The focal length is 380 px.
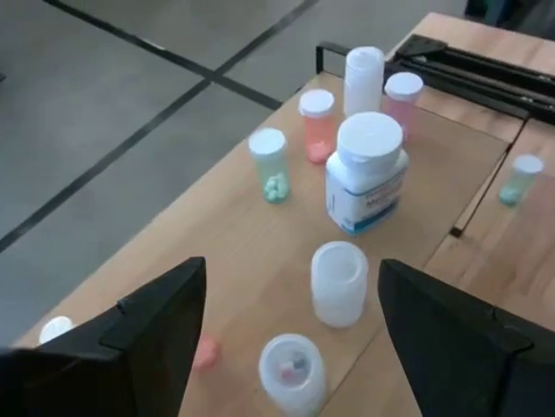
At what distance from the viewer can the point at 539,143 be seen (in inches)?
19.64

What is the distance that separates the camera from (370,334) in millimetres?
246

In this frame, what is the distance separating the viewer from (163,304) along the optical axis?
0.242 ft

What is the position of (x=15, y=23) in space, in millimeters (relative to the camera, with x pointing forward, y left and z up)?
(2742, 1977, 1391)

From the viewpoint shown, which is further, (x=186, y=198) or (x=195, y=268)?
(x=186, y=198)

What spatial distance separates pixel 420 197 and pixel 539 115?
34.8 cm

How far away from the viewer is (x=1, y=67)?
2414 mm

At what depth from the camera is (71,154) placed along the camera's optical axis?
1.844 meters

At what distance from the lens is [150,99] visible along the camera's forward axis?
201.5 cm

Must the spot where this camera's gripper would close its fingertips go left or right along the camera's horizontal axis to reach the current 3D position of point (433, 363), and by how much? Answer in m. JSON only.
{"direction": "right", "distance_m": 0.026}

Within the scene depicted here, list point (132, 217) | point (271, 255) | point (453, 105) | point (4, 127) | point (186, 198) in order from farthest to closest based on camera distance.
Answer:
point (4, 127)
point (132, 217)
point (453, 105)
point (186, 198)
point (271, 255)

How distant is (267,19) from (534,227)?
227.0 cm

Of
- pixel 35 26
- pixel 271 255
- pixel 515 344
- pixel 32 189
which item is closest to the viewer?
pixel 515 344

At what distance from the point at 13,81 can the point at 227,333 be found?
2.765 meters

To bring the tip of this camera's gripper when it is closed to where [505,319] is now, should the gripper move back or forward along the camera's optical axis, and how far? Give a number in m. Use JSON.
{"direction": "back", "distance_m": 0.039}

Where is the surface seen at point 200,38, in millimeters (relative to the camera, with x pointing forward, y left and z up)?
(2296, 477, 1045)

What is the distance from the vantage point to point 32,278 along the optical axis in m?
1.457

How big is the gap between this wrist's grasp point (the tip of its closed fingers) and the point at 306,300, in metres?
0.161

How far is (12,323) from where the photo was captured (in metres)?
1.357

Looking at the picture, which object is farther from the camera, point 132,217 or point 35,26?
point 35,26

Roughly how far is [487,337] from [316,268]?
0.488 ft

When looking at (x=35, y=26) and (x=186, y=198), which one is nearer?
(x=186, y=198)

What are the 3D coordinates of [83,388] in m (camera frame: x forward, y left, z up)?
(0.045, 0.024, -0.022)

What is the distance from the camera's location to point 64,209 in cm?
164.1

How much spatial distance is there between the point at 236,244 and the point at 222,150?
4.837 feet

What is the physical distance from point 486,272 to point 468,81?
0.303 metres

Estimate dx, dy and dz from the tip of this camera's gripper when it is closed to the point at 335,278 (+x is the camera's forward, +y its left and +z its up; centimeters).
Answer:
(9.7, -2.5, -1.9)
